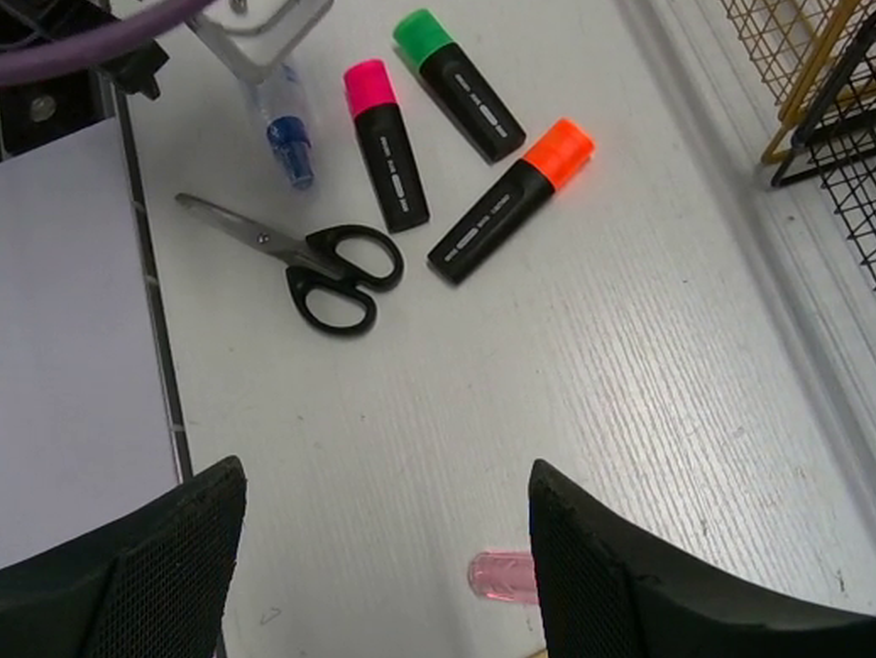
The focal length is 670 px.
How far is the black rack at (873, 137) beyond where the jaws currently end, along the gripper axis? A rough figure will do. 0.22 meters
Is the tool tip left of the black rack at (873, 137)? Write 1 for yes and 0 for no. 1
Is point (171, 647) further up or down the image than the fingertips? down
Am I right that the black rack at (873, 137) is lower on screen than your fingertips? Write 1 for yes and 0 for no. 0
